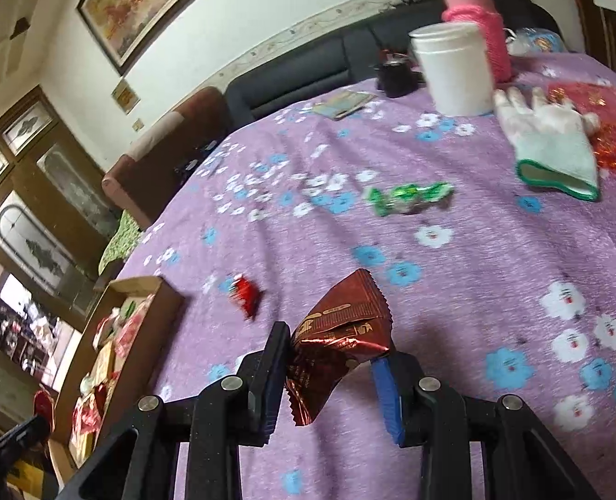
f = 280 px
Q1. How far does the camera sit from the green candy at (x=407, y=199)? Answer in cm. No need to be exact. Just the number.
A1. 21

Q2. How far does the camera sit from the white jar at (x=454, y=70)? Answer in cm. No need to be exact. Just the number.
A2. 22

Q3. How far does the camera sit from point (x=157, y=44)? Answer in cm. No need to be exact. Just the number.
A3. 144

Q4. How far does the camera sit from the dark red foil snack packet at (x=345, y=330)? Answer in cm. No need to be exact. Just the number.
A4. 10

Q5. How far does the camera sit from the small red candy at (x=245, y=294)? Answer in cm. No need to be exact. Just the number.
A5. 22

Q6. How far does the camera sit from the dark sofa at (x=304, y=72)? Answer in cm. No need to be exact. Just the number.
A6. 124

